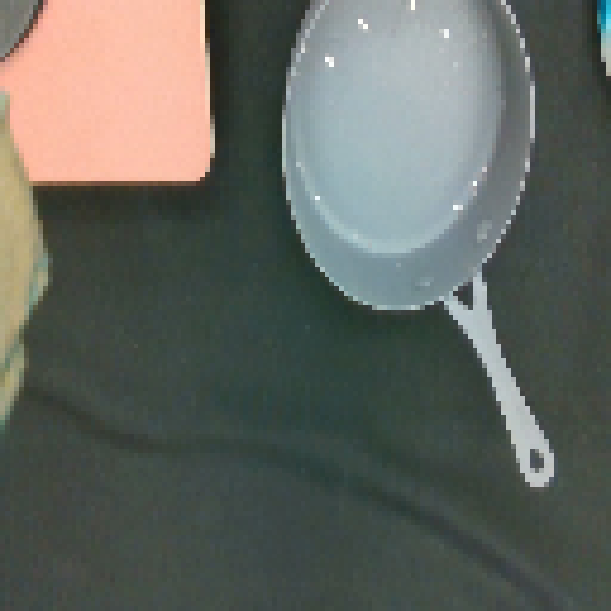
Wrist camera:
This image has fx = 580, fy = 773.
The spot at pixel 489,159 is it farther from camera than the spot at pixel 16,522? Reply YES or NO.
Answer:
NO
Find out if the spot at pixel 64,274 is farther than 20 cm from the camera
Reply YES or NO.
Answer:
YES
Depth to the spot at pixel 374,236, please. Reply in plain English.
Answer:
Maybe 32.5 cm.
Are the camera and the spot at pixel 164,93 less than 60 cm apart? Reply YES or NO.
Answer:
YES
Guess how far the spot at pixel 379,303 is from the lens. Reply in plain English.
Answer:
Roughly 30.3 cm from the viewpoint.
The spot at pixel 393,570 is how far from the camera? Reply in plain English.
Answer:
About 40.7 cm.
